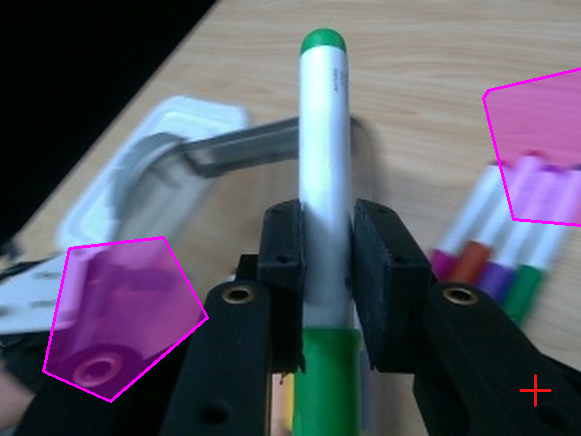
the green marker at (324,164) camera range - 3.9 inches
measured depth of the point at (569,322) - 9.4 inches
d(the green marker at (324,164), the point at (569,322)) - 8.9 inches
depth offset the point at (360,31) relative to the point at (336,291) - 14.4 inches
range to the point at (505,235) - 10.5 inches
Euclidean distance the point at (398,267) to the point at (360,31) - 17.8 inches
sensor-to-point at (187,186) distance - 10.9 inches
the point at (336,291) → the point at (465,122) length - 11.8 inches
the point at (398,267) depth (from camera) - 2.8 inches
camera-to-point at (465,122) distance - 13.4 inches
